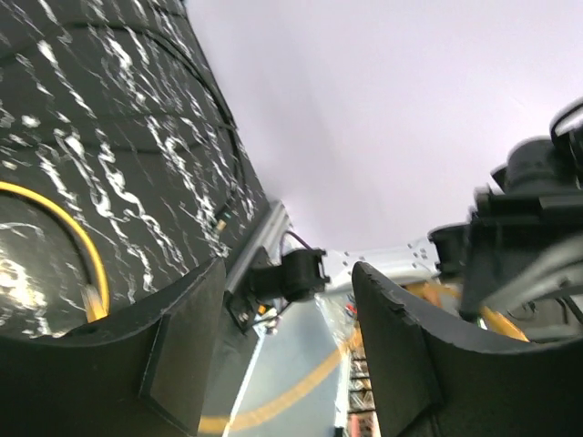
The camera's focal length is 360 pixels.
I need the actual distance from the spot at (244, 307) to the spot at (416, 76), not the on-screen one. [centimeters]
Around 57.2 cm, point to point.

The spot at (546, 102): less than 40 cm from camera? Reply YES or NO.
NO

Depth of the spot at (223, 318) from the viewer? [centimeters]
The spot at (223, 318) sits about 56.5 cm away.

